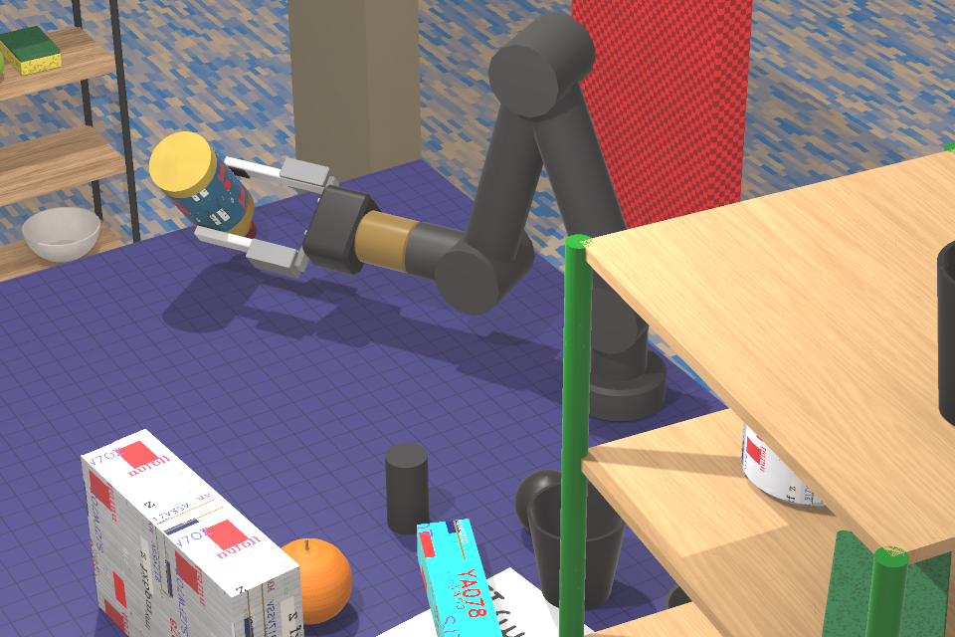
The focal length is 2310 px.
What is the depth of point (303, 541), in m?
1.835
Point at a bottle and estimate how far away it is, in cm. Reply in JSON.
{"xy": [202, 184], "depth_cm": 215.4}
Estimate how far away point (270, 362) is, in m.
2.166
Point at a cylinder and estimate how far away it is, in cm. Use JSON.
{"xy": [407, 488], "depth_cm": 191.7}
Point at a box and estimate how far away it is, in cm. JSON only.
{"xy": [181, 550], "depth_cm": 168.5}
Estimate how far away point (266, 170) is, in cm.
222.0
